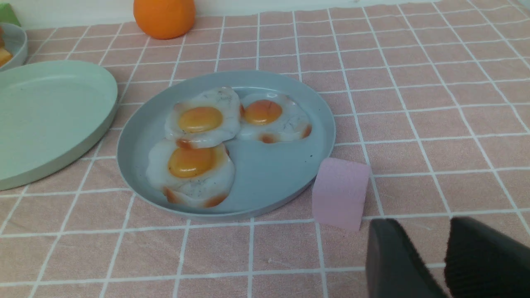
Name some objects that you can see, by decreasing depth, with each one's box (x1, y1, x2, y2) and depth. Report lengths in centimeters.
- gray bowl: [0, 23, 28, 71], 48.4 cm
- light green plate: [0, 61, 118, 190], 38.6 cm
- fried egg: [236, 93, 312, 143], 34.6 cm
- fried egg: [165, 87, 242, 149], 34.0 cm
- blue-gray plate: [117, 71, 336, 222], 30.4 cm
- fried egg: [146, 139, 235, 208], 30.0 cm
- pink block: [312, 158, 371, 231], 24.9 cm

